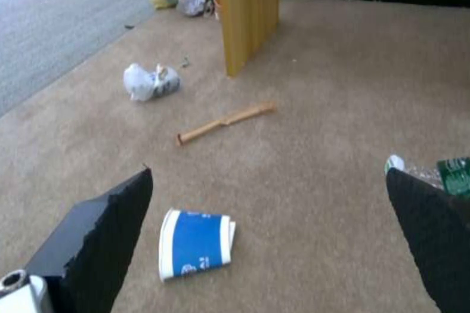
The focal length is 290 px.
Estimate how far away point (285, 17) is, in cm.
111.9
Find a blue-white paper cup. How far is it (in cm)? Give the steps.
Location: (196, 241)
Endpoints: (159, 243), (230, 252)
Span in the image = sqrt((230 - 159)^2 + (252 - 243)^2) = 72 px
Physical span: about 11.8 cm
Depth = focal length * physical span / span in the image = 290 * 11.8 / 72 = 47.5 cm
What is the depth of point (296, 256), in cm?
46.6
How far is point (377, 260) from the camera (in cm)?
45.0
